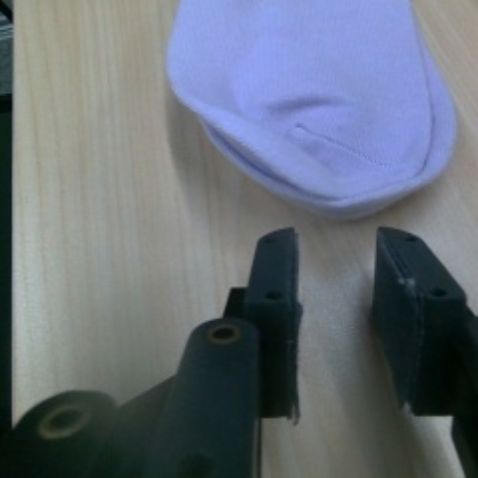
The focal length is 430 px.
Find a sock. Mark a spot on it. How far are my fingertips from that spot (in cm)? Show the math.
Where the fingertips would meet: pixel (332, 263), depth ~ 11.2 cm
Sock: pixel (305, 78), depth ~ 13.3 cm
Forward = object depth - fingertip depth = 13.3 - 11.2 = 2.1 cm
Right of the fingertips ~ -0.6 cm
Down from the fingertips ~ -5.6 cm
Total distance = sqrt(forward**2 + right**2 + down**2) = sqrt(2.1**2 + (-0.6)**2 + (-5.6)**2) = 6.0 cm
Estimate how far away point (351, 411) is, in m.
0.101
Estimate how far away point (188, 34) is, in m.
0.138
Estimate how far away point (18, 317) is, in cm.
11.3
